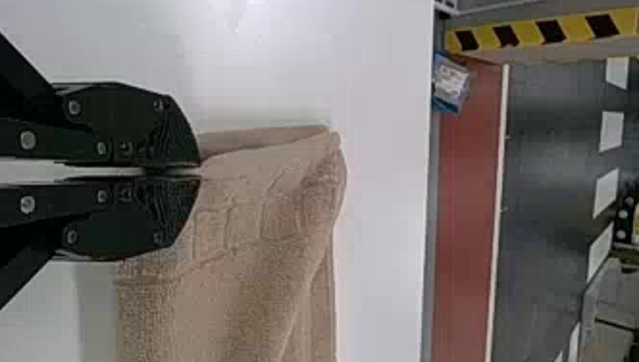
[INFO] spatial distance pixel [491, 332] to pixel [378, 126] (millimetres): 3133
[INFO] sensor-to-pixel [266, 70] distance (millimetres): 283
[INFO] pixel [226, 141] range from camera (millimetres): 261
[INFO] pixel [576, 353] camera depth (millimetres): 5525
